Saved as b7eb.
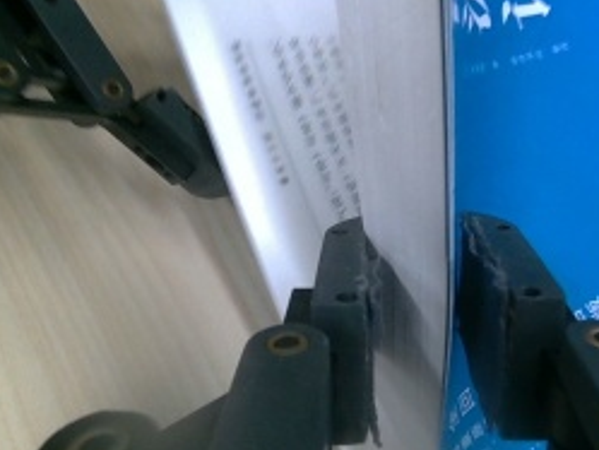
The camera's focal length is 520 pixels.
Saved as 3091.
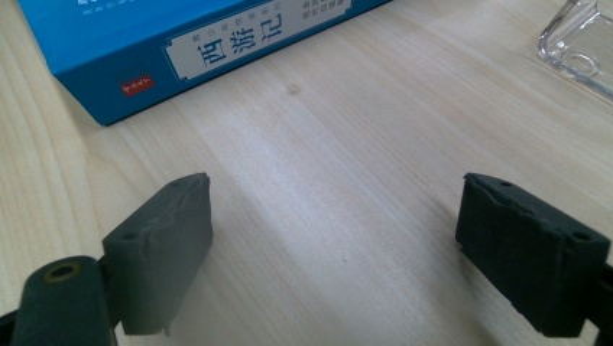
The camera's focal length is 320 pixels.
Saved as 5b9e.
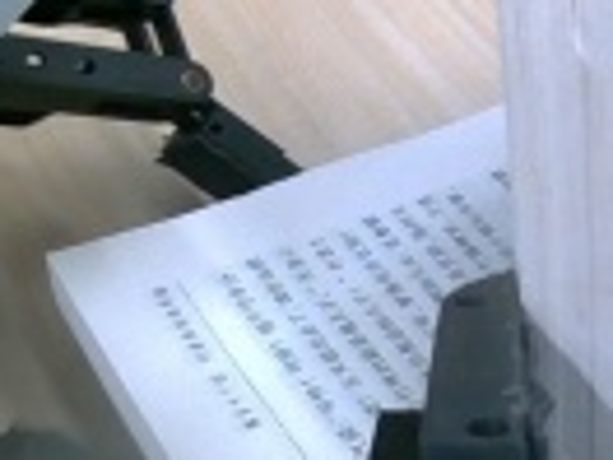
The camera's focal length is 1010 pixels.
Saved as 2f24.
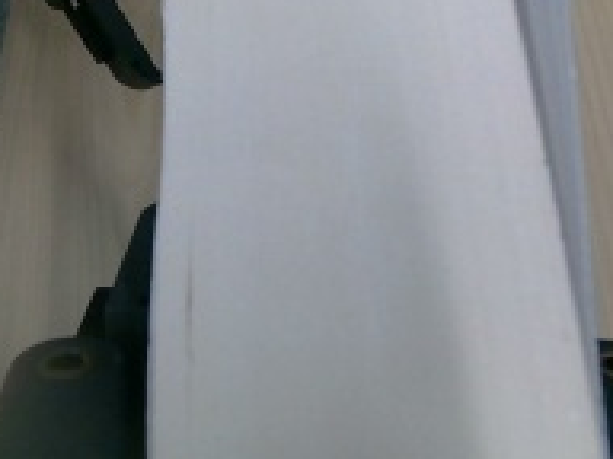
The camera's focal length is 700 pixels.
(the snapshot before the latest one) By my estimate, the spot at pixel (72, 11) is 226 mm from the camera.
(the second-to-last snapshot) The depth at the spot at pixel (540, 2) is 83 mm.
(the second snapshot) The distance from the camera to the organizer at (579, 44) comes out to 142 mm.
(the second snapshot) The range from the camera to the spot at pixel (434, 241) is 103 mm.
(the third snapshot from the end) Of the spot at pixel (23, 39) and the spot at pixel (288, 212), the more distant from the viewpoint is the spot at pixel (23, 39).
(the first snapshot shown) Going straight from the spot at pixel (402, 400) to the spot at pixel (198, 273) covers 100 mm.
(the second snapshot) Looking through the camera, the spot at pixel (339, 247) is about 102 mm away.
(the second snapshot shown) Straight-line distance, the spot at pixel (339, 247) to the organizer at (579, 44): 146 mm.
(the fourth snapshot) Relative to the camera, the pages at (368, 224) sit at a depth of 71 mm.
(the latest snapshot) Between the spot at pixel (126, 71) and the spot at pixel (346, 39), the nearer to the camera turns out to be the spot at pixel (346, 39).
